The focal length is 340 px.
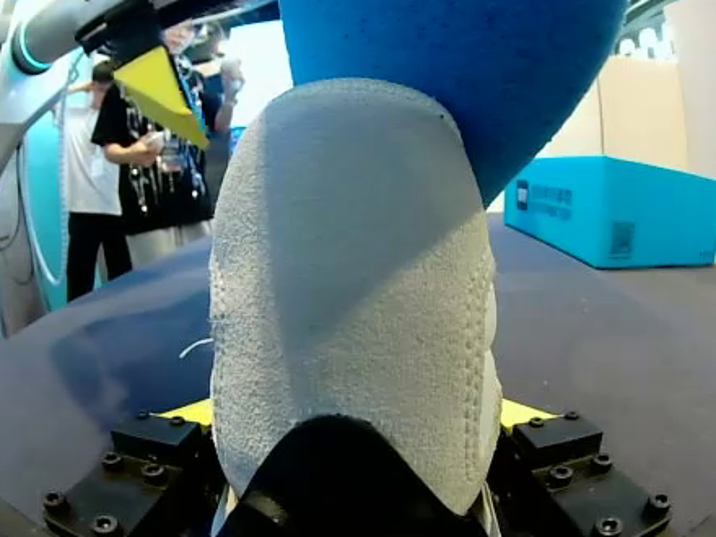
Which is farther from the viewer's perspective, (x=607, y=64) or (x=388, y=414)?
(x=607, y=64)

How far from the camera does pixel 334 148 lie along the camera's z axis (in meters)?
0.065

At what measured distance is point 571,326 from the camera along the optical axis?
224mm

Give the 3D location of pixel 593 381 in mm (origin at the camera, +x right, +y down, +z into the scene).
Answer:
(135, 65, 156)

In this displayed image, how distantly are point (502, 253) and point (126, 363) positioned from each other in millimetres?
450

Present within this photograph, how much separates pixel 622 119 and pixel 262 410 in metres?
2.709

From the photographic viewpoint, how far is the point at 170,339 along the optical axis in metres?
0.230

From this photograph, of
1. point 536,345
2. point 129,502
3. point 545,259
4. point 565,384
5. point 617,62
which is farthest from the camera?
point 617,62

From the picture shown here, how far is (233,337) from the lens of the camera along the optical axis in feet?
0.216

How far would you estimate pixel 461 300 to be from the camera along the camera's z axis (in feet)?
0.209

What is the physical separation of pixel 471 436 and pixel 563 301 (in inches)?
10.42

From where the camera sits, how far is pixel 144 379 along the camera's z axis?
17.6 centimetres

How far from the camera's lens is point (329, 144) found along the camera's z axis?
0.066 m

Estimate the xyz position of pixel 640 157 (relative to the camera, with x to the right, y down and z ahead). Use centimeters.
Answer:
(189.2, -75.4, 163.0)

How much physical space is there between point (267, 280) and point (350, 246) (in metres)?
0.017

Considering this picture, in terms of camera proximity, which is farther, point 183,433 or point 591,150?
point 591,150

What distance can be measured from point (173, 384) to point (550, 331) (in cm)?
25.6

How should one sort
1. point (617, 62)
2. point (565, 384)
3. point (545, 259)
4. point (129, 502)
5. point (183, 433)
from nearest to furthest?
point (129, 502) < point (183, 433) < point (565, 384) < point (545, 259) < point (617, 62)

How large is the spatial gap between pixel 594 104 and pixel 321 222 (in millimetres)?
2766

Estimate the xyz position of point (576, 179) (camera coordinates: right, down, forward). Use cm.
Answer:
(29.8, -12.1, 38.8)

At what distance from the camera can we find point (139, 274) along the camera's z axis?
16.39 inches

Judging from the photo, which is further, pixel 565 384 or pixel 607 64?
pixel 607 64

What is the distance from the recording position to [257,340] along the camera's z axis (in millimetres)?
63
